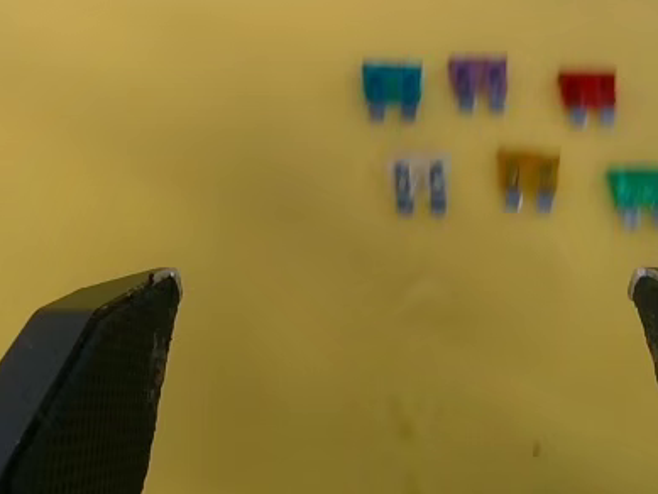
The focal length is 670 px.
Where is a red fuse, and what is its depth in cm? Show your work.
Pixel: (589, 92)
Endpoints: (562, 98), (616, 98)
Size in pixels = 616 - 562 = 54 px
Physical size ≈ 1.8 cm
Distance from the camera = focal length × physical size / size in pixels = 670 × 1.8 / 54 = 22.3 cm
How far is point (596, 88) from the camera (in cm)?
20.9
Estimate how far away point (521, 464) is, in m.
0.146
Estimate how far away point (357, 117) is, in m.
0.199
